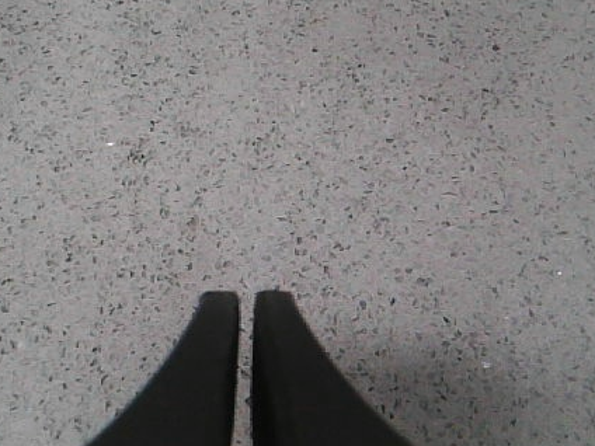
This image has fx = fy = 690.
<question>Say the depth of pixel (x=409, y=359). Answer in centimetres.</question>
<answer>25.9 centimetres.</answer>
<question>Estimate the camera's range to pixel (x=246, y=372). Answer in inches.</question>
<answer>4.4 inches.</answer>
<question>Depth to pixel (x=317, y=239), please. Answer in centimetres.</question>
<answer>27.0 centimetres.</answer>
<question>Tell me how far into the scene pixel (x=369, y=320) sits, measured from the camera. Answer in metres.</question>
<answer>0.262 metres.</answer>
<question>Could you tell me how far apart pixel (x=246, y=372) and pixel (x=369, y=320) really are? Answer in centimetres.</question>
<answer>15.4 centimetres.</answer>
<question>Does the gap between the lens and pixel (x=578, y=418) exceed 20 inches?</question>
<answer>No.</answer>
